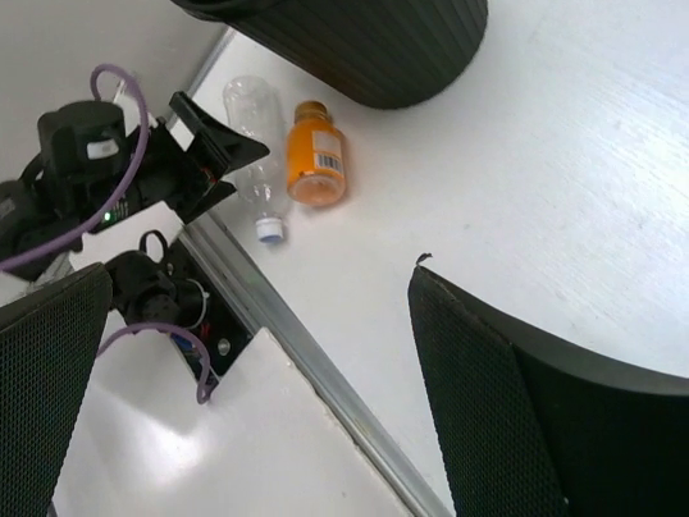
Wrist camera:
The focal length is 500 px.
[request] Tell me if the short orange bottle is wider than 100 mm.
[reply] No.
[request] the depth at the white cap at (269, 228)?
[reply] 580 mm.
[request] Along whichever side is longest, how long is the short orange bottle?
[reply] 123 mm.
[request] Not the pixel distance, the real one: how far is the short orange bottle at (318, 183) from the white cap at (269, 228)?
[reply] 84 mm.
